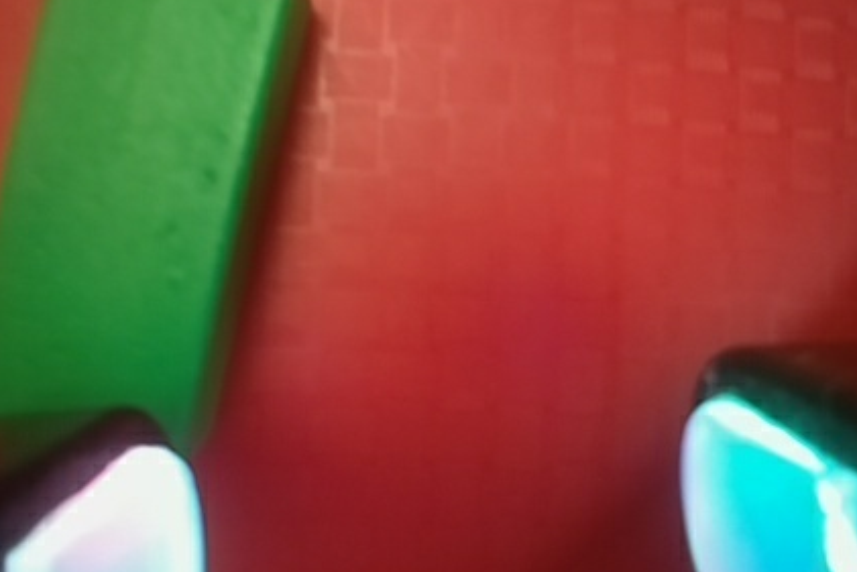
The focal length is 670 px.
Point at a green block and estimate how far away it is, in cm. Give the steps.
Pixel: (139, 204)
Endpoints: (4, 163), (253, 225)
Apparent span = √((253 - 4)² + (225 - 163)²) = 257 px
True span ≈ 2.9 cm
Distance = focal length · true span / apparent span = 670 · 2.9 / 257 = 7.6 cm
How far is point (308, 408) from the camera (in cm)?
9.1
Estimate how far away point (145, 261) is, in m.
0.075
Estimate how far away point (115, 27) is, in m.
0.075
